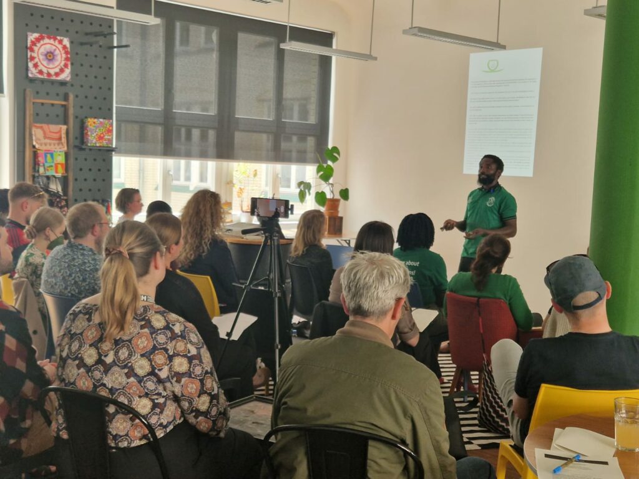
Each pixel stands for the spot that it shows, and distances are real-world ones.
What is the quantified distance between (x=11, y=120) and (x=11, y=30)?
0.76 m

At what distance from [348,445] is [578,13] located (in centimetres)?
568

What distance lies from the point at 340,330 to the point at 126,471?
0.74 m

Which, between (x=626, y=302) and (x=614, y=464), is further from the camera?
(x=626, y=302)

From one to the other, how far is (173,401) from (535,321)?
2934 millimetres

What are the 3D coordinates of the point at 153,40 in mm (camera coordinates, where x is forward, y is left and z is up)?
(7199, 1720, 2056)

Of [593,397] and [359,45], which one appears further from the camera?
[359,45]

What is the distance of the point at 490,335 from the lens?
12.2 ft

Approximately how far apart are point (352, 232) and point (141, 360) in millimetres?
6952

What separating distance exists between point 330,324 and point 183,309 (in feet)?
2.67

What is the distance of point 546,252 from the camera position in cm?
658

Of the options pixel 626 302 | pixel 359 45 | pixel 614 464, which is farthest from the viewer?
pixel 359 45

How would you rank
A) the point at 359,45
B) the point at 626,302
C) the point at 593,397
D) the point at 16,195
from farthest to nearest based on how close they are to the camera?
the point at 359,45, the point at 16,195, the point at 626,302, the point at 593,397

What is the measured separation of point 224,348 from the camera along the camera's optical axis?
3447 millimetres

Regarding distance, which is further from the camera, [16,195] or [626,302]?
[16,195]

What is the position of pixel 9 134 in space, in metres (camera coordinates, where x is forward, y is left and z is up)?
(6.03, 2.68, 0.91)

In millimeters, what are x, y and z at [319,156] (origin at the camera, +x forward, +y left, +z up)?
(8812, 4, 1047)

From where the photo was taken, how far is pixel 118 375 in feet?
6.52

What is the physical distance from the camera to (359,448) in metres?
1.66

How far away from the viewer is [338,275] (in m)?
3.55

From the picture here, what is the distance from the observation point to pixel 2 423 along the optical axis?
219cm

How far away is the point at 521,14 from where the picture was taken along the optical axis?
6.77 m

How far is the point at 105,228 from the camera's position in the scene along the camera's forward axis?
3.54 metres
